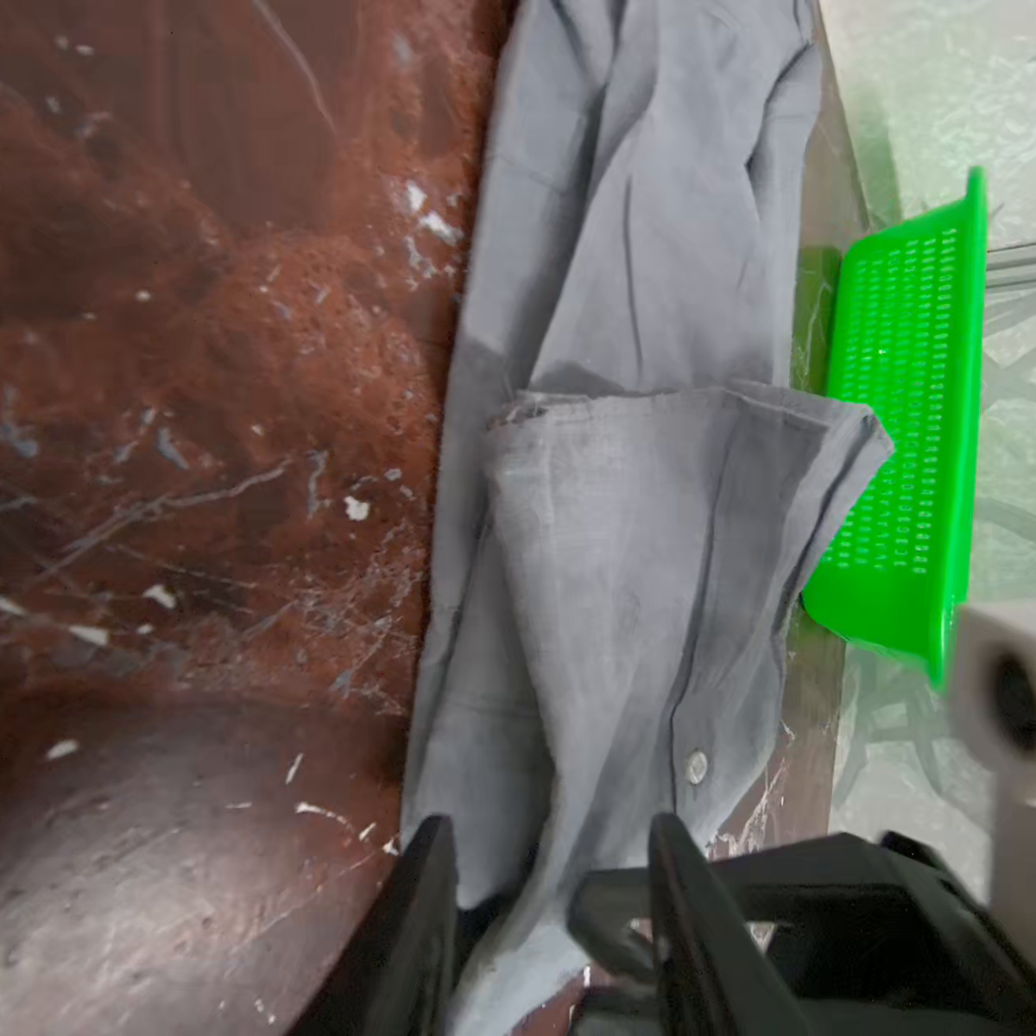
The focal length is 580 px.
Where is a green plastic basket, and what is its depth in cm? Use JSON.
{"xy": [887, 584], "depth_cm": 39.9}
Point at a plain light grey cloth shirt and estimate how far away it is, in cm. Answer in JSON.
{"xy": [651, 487], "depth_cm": 17.2}
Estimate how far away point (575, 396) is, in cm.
15.5
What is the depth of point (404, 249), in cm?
14.2
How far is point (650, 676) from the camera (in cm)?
17.4
